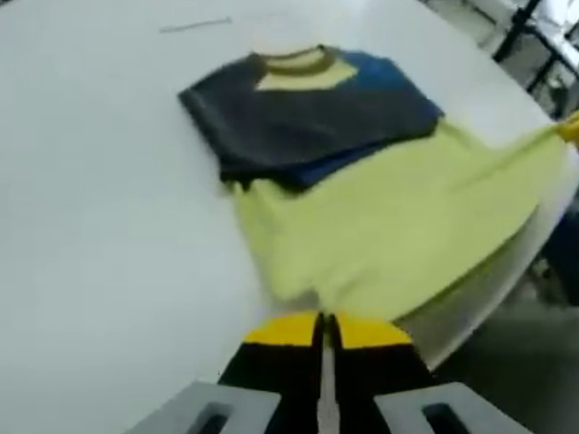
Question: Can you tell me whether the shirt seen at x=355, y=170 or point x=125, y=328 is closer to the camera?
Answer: point x=125, y=328

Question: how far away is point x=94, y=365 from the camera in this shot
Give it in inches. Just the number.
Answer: 7.2

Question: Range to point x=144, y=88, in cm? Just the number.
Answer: 32.9

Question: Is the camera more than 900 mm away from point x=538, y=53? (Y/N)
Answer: Y

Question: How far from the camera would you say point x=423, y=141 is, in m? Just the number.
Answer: 0.355

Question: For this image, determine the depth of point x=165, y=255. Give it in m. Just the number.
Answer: 0.240

